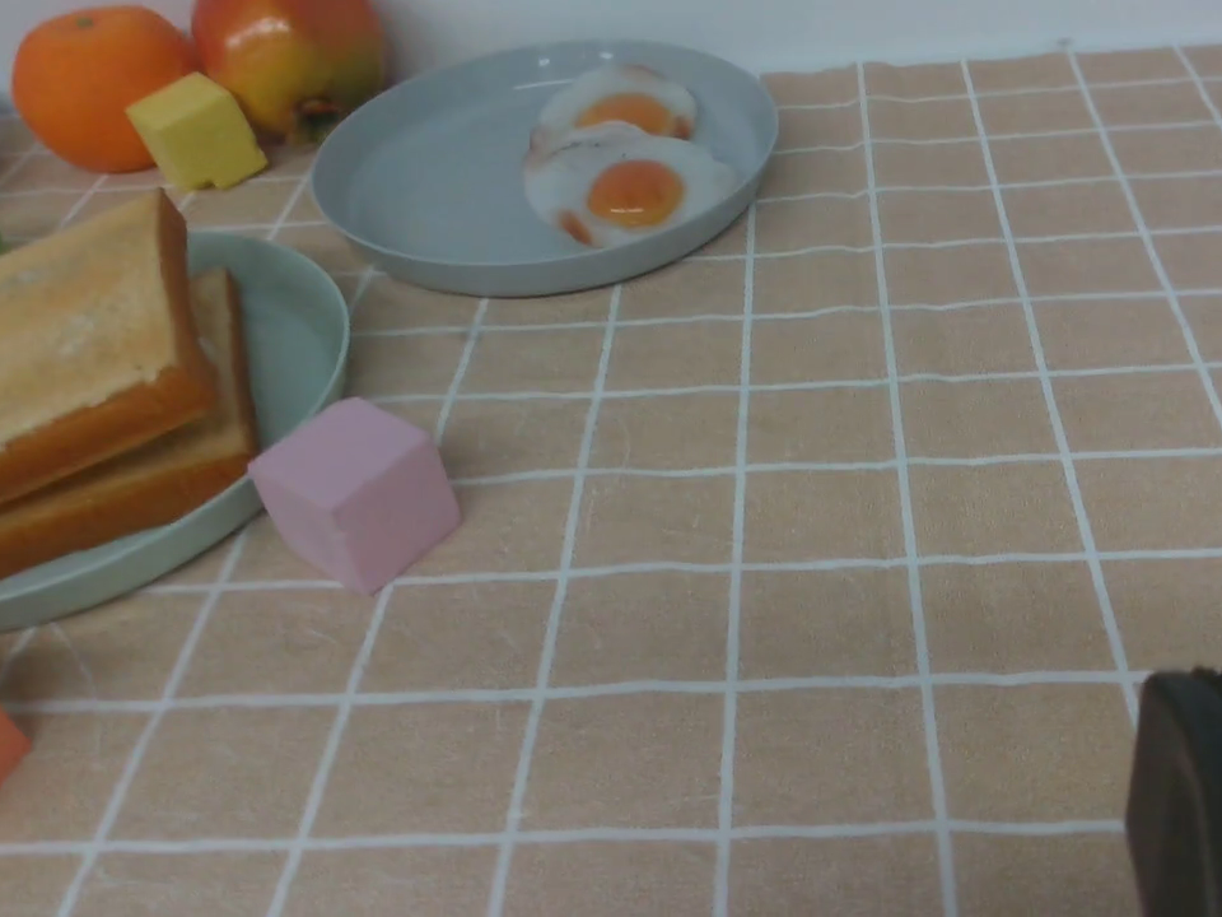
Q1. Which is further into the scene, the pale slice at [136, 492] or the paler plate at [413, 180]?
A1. The paler plate.

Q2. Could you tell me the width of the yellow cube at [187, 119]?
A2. 41 mm.

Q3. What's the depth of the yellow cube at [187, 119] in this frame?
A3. 474 mm.

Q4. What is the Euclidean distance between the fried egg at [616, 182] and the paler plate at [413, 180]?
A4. 94 mm.

